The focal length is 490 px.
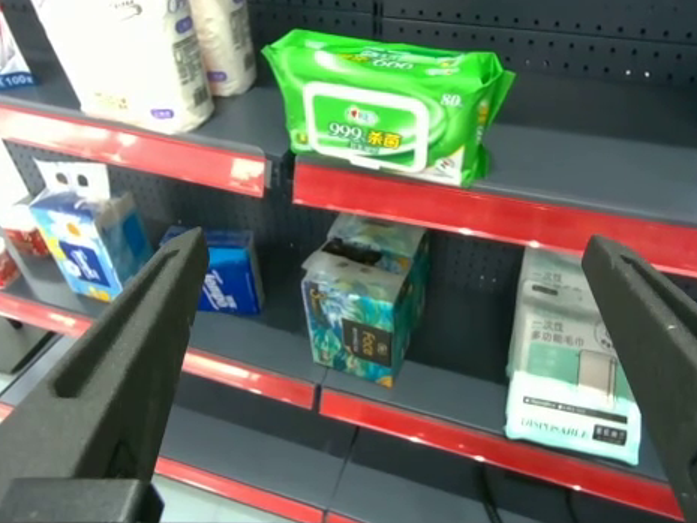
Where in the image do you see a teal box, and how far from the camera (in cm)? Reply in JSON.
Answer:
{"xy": [363, 294], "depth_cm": 69.8}

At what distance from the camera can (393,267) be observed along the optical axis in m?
0.725

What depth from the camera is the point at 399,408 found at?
78.2 centimetres

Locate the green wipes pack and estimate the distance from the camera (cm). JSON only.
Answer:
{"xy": [385, 105], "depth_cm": 43.5}

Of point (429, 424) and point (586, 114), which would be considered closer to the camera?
point (586, 114)

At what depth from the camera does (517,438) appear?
0.701 m

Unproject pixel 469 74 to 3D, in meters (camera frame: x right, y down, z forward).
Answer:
(0.100, -0.154, 0.403)

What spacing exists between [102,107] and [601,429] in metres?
0.786

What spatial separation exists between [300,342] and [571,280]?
0.490 meters

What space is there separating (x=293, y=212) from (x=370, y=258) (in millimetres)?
336

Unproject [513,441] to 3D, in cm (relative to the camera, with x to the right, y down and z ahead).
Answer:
(24.1, 26.4, 70.6)

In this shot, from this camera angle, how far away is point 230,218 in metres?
1.122

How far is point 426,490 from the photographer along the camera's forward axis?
3.349 ft

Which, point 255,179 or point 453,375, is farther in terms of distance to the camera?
point 453,375

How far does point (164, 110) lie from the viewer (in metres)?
0.579

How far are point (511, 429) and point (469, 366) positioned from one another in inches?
5.94

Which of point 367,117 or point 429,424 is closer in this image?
point 367,117

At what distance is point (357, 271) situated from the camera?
2.369 feet

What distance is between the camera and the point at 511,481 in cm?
101.8
